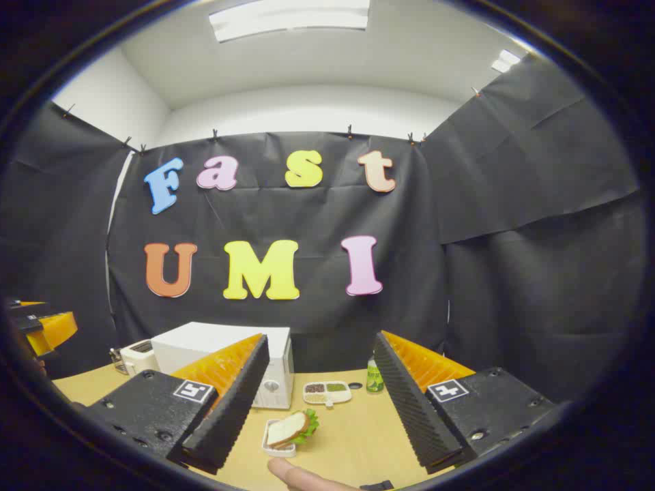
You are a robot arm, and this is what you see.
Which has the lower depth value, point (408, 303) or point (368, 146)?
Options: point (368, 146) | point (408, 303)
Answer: point (408, 303)
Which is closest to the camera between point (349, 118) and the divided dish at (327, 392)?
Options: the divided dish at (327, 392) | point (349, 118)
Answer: the divided dish at (327, 392)
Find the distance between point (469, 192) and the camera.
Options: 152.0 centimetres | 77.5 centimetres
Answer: 77.5 centimetres
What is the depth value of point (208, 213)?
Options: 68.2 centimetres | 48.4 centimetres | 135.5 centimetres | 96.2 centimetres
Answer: 96.2 centimetres
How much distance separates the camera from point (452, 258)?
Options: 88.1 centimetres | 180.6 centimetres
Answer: 88.1 centimetres
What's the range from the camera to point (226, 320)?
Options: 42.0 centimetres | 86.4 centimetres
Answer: 86.4 centimetres
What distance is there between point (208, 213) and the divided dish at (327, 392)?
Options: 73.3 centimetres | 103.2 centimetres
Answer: 103.2 centimetres
